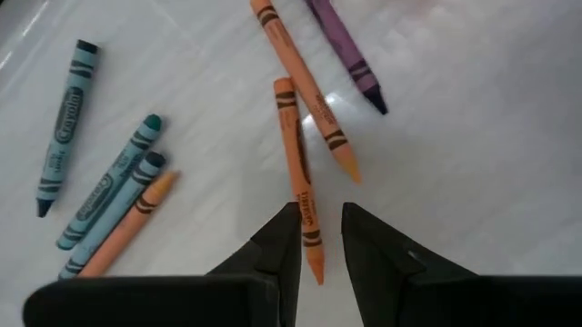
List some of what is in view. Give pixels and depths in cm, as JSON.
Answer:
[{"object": "table", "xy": [474, 163], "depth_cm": 11.9}, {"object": "orange crayon", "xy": [298, 173], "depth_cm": 12.3}, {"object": "purple crayon", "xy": [348, 50], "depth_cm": 12.1}]

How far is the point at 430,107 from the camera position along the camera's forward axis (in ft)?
0.395

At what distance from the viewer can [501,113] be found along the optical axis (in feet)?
0.383

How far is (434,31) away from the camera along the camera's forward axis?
12.0 cm

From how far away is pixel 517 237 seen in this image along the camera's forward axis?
11.7cm

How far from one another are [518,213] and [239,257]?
0.114m

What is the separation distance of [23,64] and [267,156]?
0.440 ft

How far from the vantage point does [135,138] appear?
0.133 metres

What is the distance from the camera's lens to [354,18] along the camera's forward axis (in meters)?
0.124

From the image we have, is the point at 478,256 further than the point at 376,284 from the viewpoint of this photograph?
Yes

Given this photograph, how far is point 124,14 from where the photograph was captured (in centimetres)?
13.8

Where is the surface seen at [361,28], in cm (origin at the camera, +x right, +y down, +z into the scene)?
(2.9, -5.8, 12.4)

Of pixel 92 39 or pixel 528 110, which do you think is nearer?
pixel 528 110

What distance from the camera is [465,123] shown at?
11.9cm

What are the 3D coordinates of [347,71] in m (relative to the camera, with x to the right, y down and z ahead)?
(0.023, -0.040, 0.124)

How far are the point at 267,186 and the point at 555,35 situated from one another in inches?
5.09

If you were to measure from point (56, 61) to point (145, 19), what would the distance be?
51 millimetres

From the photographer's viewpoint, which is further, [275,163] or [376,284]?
[275,163]
